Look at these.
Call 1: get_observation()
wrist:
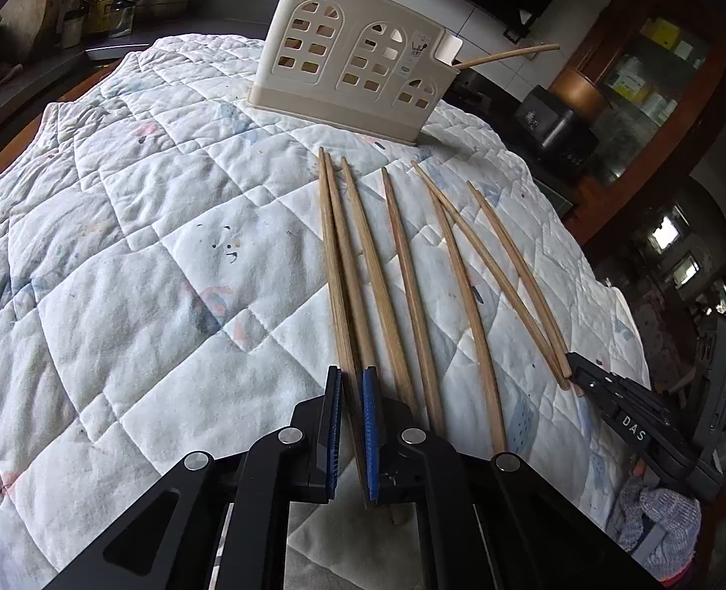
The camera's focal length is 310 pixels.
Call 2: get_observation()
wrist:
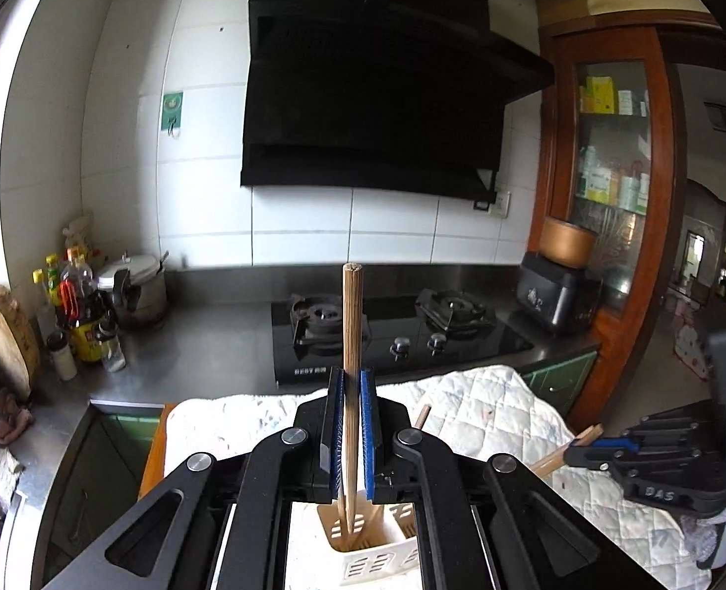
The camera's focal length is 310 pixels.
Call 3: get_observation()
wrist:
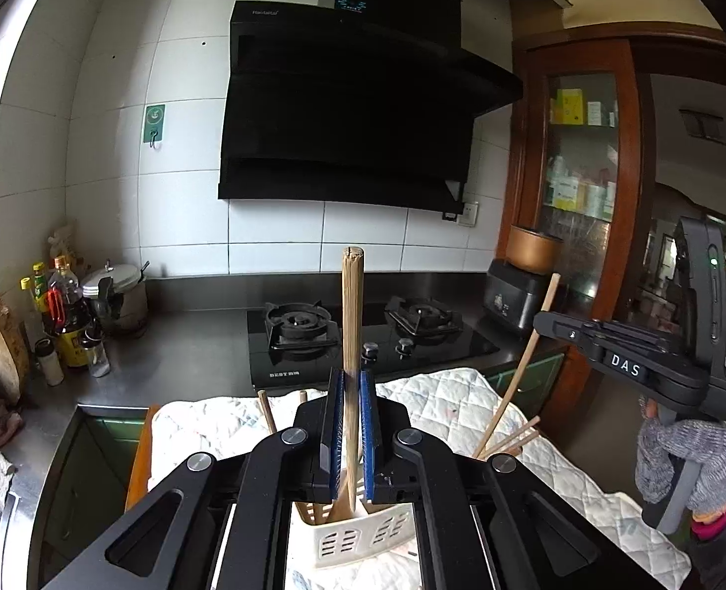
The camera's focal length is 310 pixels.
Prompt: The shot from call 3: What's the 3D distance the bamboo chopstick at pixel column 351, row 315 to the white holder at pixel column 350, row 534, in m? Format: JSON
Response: {"answer_m": 0.269}

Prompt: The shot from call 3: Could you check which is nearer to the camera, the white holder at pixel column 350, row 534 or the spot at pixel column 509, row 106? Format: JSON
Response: {"answer": "white holder at pixel column 350, row 534"}

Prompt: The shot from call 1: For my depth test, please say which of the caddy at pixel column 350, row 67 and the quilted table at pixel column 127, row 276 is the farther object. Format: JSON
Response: {"answer": "caddy"}

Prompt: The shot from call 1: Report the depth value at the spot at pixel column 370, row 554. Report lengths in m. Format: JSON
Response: {"answer_m": 0.090}

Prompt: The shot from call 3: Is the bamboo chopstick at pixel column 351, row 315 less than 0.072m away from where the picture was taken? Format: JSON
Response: {"answer": false}

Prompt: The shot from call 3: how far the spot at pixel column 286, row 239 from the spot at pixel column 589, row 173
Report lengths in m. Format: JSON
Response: {"answer_m": 1.242}

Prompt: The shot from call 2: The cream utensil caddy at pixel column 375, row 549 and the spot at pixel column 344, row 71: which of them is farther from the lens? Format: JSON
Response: {"answer": "spot at pixel column 344, row 71"}

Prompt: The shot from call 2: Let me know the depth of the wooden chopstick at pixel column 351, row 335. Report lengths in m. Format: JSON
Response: {"answer_m": 0.119}

